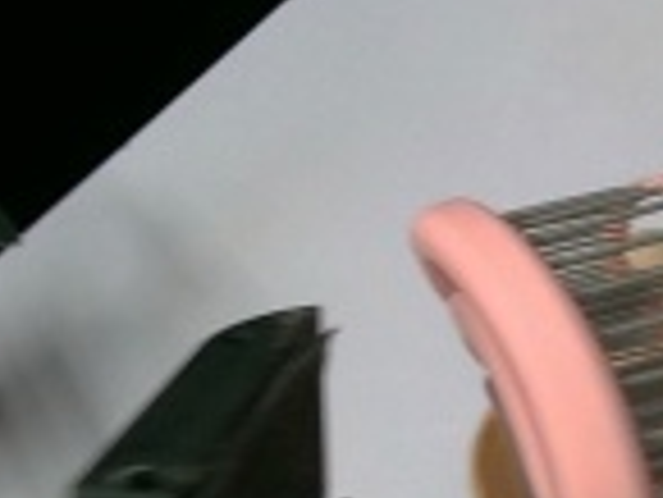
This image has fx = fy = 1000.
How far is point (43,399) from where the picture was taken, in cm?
around 49 cm

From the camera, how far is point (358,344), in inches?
around 16 in

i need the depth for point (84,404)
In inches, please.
around 19 in

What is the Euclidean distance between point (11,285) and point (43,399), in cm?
around 10 cm

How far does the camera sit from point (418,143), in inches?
around 18 in

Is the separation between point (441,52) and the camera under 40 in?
yep

